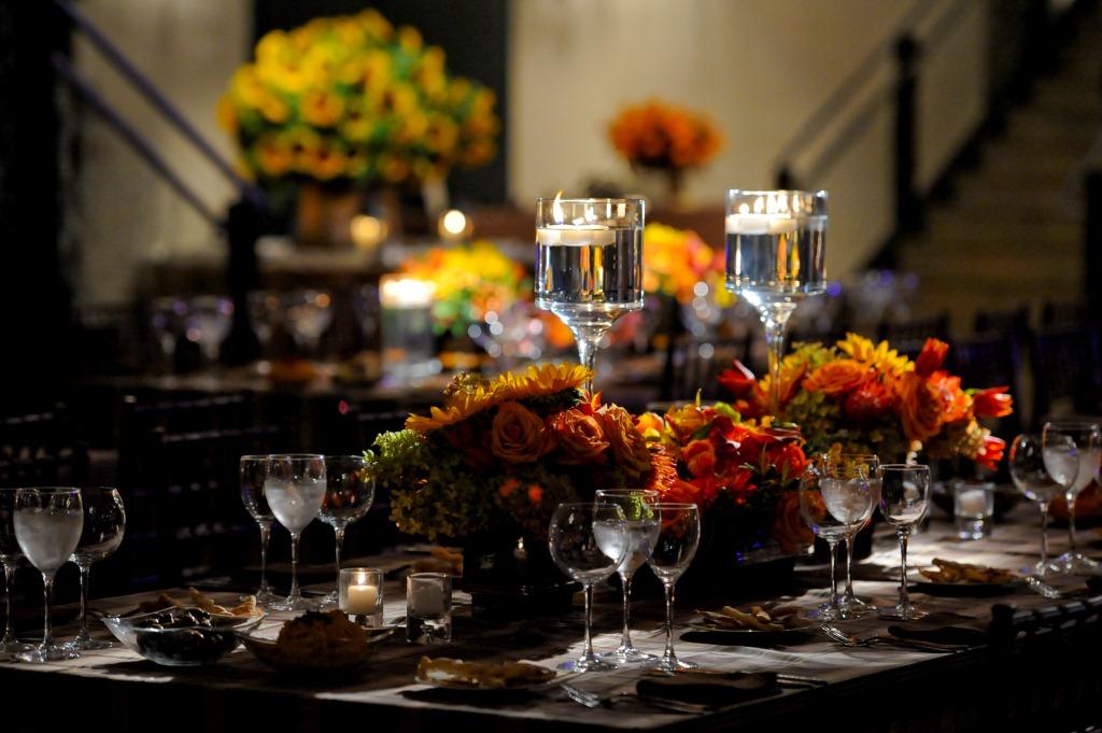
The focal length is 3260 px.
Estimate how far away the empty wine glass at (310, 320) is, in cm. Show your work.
Opposite edges: (307, 289), (307, 352)
Physical size ≈ 21.8 cm
Size in pixels = 352 - 289 = 63 px
Distance from the camera = focal length × physical size / size in pixels = 3260 × 21.8 / 63 = 1128.1 cm
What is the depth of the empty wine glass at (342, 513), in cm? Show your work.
Opposite edges: (350, 455), (336, 601)
Physical size ≈ 21.5 cm
Size in pixels = √((350 - 336)² + (601 - 455)²) = 147 px
Distance from the camera = focal length × physical size / size in pixels = 3260 × 21.5 / 147 = 476.8 cm
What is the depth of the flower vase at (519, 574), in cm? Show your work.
Opposite edges: (463, 587), (578, 587)
Physical size ≈ 15.9 cm
Size in pixels = 578 - 463 = 115 px
Distance from the camera = focal length × physical size / size in pixels = 3260 × 15.9 / 115 = 450.7 cm
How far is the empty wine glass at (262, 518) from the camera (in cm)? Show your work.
Opposite edges: (253, 455), (264, 605)
Physical size ≈ 21.5 cm
Size in pixels = √((264 - 253)² + (605 - 455)²) = 150 px
Distance from the camera = focal length × physical size / size in pixels = 3260 × 21.5 / 150 = 467.3 cm
